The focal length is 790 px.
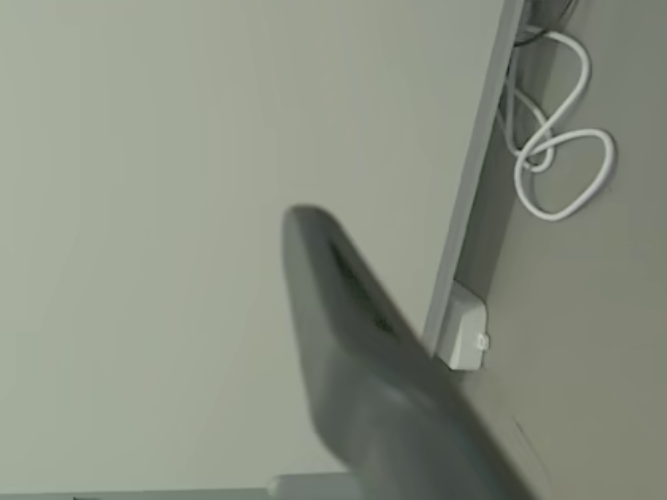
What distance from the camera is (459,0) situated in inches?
31.13

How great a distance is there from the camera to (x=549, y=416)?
922mm

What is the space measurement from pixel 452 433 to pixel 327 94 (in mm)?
748

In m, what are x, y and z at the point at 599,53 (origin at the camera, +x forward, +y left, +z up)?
(0.809, -0.247, 0.189)

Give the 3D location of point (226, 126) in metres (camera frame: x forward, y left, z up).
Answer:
(0.792, 0.107, 0.126)

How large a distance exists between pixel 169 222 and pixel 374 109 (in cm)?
24.5

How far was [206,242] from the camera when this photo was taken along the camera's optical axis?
0.860 metres

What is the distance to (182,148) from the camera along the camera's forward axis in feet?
2.590

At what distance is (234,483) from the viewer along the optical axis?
108.6 cm

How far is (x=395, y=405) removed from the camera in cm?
8.0

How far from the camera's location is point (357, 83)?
31.84 inches

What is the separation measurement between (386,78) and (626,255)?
0.274 meters

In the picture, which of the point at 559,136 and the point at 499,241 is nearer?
the point at 559,136

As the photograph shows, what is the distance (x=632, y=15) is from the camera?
761 millimetres

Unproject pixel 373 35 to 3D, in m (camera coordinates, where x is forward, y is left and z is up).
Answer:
(0.784, -0.038, 0.210)

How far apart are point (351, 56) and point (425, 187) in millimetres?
185

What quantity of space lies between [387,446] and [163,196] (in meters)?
0.761

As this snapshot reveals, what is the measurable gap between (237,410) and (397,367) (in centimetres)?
95.8

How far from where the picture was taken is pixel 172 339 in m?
0.924
